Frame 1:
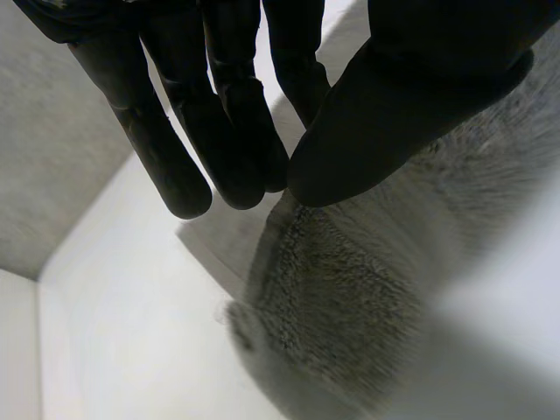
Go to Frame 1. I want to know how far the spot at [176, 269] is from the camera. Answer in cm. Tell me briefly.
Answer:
The range from the camera to the spot at [176, 269] is 48.0 cm.
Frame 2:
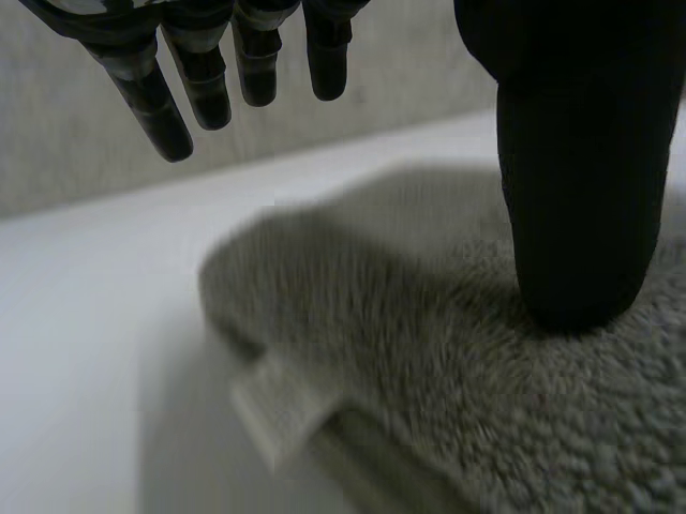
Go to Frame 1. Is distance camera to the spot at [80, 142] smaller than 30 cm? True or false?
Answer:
False.
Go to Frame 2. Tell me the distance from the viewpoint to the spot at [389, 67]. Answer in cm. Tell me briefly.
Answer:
The spot at [389, 67] sits 68.6 cm from the camera.
